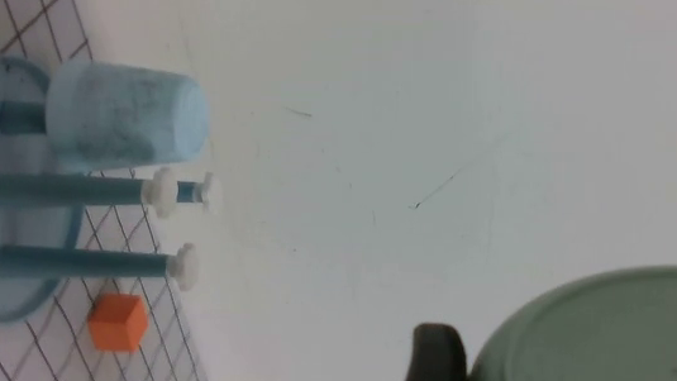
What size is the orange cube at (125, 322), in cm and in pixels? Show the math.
Actual span ~ 5.3 cm
Edges: (89, 322), (147, 322)
Span in pixels = 147 - 89 = 58 px
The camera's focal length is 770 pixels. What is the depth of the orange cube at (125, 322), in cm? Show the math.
Distance from the camera = focal length * actual span / span in pixels = 770 * 5.3 / 58 = 70.4 cm
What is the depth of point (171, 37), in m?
0.658
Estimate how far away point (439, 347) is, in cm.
10.5
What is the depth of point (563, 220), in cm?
72.4
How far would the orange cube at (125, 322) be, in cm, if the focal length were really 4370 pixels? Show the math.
Distance from the camera = focal length * actual span / span in pixels = 4370 * 5.3 / 58 = 399.3 cm
